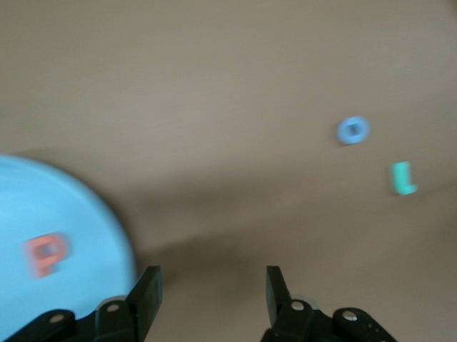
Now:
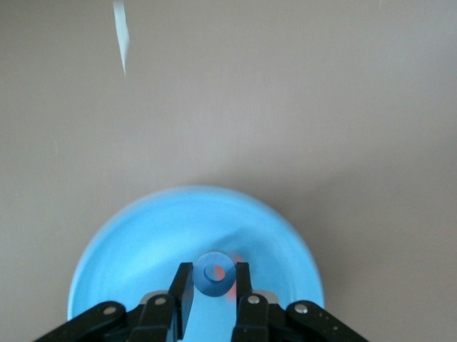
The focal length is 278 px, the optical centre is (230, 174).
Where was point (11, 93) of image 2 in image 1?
out of view
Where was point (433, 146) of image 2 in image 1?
[289, 161]
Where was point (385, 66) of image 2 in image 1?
[259, 73]
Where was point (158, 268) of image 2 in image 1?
out of view
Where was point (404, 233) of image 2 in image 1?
[245, 238]
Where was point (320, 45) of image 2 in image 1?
[197, 36]
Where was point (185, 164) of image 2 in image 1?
[25, 128]
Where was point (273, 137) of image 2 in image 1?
[128, 119]
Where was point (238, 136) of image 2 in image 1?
[90, 110]
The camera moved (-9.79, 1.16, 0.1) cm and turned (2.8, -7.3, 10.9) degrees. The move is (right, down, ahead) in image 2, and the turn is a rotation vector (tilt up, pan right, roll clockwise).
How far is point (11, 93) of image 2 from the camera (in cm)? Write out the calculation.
In image 1: out of view, so can't triangulate
Estimated depth ≈ 22.9 cm
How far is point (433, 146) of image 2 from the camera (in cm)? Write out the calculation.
In image 1: (289, 161)
Lens distortion: small
Corrected for the turn = (289, 161) rotated by (-2.8, 7.3, -10.9) degrees = (324, 160)
Shift in x = 324 - 433 = -109 px
Pixels from centre = 324 - 230 = 94 px
Depth = (focal length · move right - pixels from centre · move ahead) / shift = (278 · (-9.79) - 94 · 0.1) / (-109) = (-2721.62 - 9.4) / (-109) = -2731.02 / (-109) = 25.1 cm
